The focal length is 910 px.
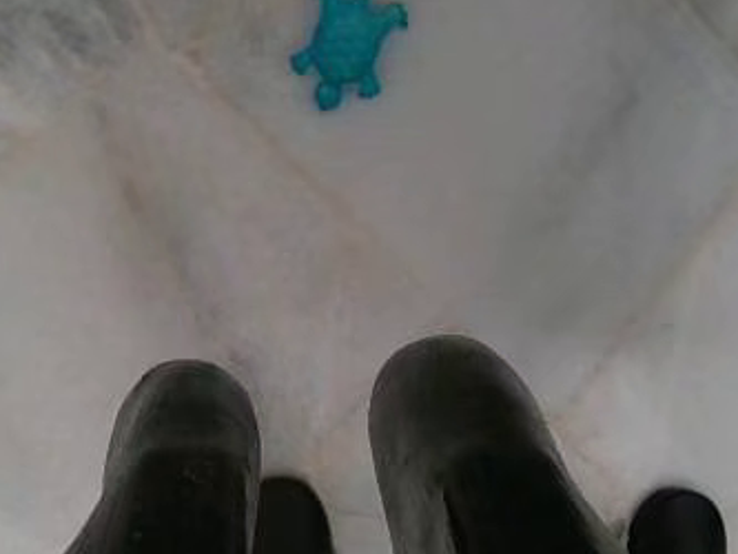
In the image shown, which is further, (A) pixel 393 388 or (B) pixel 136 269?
(B) pixel 136 269

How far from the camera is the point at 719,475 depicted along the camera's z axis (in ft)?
2.25

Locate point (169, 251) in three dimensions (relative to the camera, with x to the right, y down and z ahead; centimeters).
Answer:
(-14.3, -1.8, 63.5)

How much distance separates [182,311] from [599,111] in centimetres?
33.7

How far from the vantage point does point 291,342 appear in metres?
0.64

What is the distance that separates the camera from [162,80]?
0.65 m

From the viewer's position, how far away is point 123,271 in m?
0.63

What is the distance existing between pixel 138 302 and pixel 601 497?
1.198 ft

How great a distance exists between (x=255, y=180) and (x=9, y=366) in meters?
0.22

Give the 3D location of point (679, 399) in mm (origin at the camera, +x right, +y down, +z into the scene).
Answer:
(225, 92, 685)

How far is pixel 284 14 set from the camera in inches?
26.10

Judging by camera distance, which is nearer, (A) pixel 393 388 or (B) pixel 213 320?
(A) pixel 393 388

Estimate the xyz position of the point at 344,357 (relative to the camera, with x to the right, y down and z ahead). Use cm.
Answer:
(-1.8, 5.9, 64.8)

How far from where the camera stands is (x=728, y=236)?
70.3 centimetres

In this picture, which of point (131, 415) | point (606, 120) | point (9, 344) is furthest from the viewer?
point (606, 120)

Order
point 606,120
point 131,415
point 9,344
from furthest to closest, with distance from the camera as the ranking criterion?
point 606,120
point 9,344
point 131,415

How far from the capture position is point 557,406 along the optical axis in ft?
2.20

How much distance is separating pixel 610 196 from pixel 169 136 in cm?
32.3

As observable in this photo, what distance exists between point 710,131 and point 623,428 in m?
0.23

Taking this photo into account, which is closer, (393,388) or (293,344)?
(393,388)

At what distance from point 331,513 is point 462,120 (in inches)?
11.76

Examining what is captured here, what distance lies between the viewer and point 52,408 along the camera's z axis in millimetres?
613

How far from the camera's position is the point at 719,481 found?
685 millimetres
